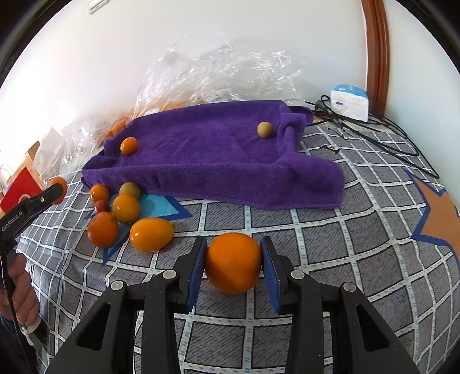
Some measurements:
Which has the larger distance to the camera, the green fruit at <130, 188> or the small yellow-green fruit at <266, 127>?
I'd go with the small yellow-green fruit.

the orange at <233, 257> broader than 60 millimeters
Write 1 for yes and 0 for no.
0

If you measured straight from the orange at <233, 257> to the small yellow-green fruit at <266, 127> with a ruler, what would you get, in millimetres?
Roughly 198 millimeters in a straight line.

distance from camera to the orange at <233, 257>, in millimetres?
The depth is 97 millimeters.

